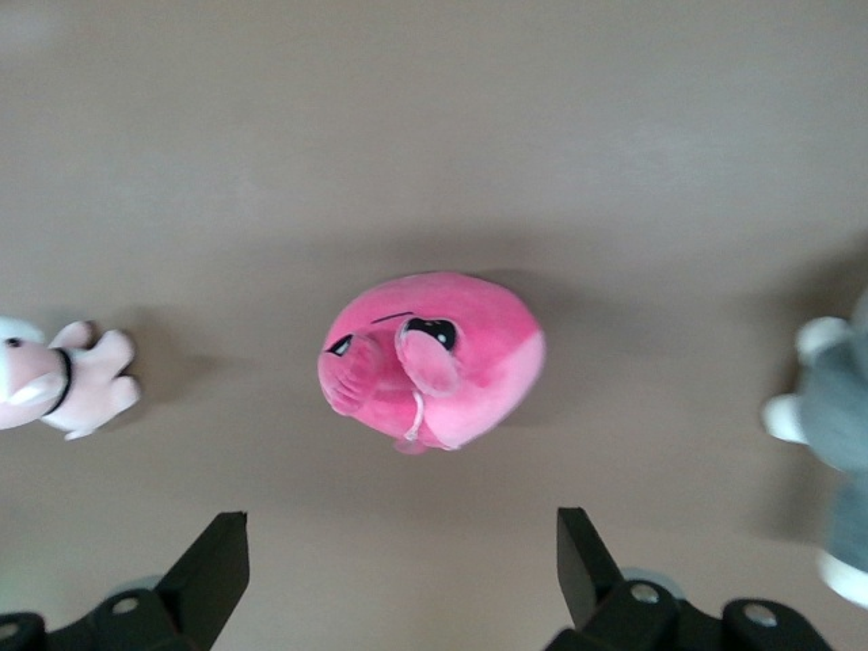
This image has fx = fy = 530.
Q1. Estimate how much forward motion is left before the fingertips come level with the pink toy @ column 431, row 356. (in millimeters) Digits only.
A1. 170

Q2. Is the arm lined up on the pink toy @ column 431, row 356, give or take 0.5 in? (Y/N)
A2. N

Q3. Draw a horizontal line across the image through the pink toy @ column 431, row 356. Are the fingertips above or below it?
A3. below

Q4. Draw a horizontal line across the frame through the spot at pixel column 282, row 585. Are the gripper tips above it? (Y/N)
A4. Y

